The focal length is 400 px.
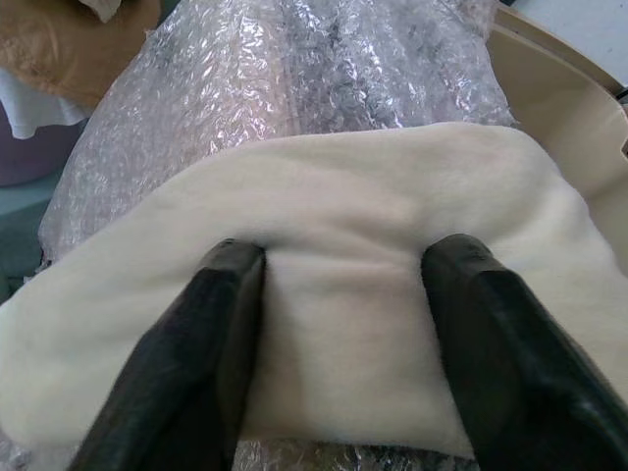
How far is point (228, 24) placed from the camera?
0.533 ft

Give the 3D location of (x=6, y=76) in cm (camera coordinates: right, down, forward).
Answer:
(-27.5, -13.7, 35.1)

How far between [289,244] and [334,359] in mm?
28

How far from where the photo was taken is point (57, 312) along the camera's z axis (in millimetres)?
107

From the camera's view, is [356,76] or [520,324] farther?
[356,76]

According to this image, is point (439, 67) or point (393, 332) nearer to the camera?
point (393, 332)

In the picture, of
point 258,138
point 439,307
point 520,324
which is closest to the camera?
point 520,324

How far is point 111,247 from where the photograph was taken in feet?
0.365

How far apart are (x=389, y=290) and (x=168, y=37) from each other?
0.183 metres

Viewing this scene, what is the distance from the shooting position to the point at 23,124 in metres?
0.403

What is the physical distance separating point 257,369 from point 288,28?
12.3 cm

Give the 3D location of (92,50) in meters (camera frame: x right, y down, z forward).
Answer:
(-0.211, -0.171, 0.374)

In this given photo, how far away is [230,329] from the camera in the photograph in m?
0.064

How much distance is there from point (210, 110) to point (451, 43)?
9.6cm

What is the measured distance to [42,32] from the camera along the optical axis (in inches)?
13.47

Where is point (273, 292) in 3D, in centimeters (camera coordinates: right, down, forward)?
(-0.9, 1.4, 8.9)

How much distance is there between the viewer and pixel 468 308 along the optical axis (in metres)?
0.072

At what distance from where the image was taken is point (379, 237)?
0.094 m

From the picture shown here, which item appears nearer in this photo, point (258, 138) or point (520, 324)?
point (520, 324)

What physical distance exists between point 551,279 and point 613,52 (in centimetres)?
58.7

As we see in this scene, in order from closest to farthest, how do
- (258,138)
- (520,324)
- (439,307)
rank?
(520,324) < (439,307) < (258,138)

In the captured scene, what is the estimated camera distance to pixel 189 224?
103 millimetres

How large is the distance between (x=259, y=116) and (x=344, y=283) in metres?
0.068
